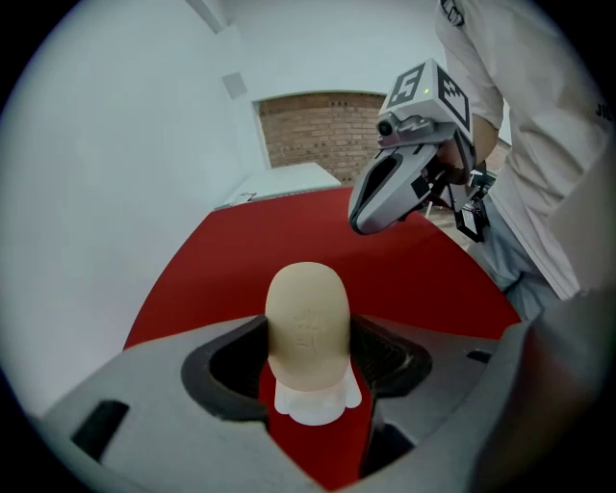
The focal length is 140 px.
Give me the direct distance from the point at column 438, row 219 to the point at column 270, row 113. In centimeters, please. I'd say 239.3 centimeters.
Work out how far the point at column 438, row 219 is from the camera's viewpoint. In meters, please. Looks like 1.593 meters.
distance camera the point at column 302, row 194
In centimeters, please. Its depth is about 61.0 centimeters.
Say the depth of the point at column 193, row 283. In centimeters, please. Its depth is about 27.3 centimeters.
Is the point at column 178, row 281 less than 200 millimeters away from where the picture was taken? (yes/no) No
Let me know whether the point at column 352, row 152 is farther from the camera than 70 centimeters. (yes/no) Yes
